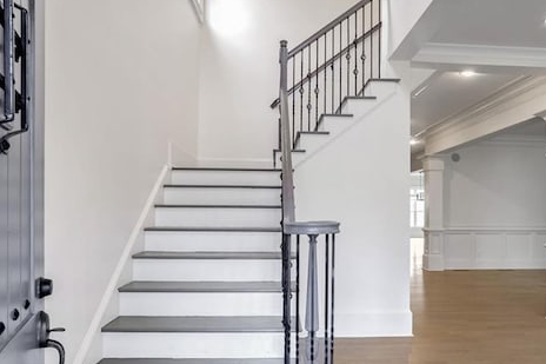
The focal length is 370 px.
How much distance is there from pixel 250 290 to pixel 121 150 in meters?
1.26

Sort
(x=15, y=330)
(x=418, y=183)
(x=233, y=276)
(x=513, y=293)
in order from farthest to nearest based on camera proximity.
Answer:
(x=418, y=183), (x=513, y=293), (x=233, y=276), (x=15, y=330)

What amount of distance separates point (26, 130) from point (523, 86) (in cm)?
496

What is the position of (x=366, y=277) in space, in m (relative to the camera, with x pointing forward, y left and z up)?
(3.42, -0.89, -0.91)

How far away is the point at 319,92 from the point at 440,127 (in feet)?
9.41

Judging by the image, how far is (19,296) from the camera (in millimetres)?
1093

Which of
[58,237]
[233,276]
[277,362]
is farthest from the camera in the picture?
[233,276]

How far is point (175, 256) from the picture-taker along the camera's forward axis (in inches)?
105

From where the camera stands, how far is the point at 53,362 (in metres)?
1.69

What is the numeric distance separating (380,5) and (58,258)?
367 centimetres

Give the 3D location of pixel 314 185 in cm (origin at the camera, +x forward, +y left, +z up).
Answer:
(352, -41, -4)

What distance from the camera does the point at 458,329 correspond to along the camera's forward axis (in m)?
3.53

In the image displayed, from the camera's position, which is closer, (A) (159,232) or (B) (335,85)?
(A) (159,232)

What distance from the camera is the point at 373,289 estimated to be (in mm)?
3405

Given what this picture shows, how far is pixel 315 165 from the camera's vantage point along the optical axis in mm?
3529

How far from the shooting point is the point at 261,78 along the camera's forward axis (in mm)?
5249

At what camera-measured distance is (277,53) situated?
17.3ft

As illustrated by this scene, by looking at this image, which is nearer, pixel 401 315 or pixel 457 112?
pixel 401 315

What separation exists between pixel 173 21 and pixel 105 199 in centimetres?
239

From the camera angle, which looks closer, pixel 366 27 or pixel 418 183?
pixel 366 27

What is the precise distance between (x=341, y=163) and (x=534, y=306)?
127 inches

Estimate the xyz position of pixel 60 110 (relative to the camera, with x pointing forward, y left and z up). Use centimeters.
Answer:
(178, 96, 32)

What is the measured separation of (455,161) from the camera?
7.57 meters
